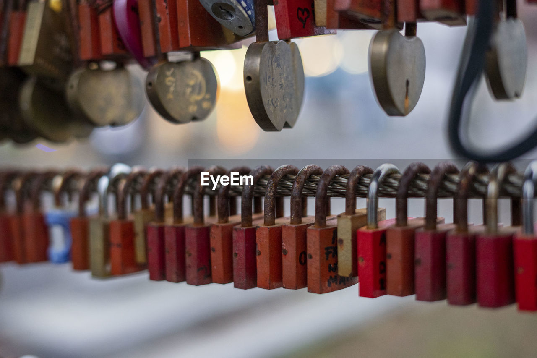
Q1. Depth to the padlock shackle seen at (495,194), please. Give it in millimetres.
A1. 362 mm or so.

Q2. What's the depth of the red padlock seen at (496,245) in this frame (millimetres)?
A2. Maybe 362 mm.

Q3. Estimate how far the padlock shackle seen at (495,194) lies from the orange padlock seen at (324,242) in the physical scene. Give it in millimetres.
A3. ~92 mm

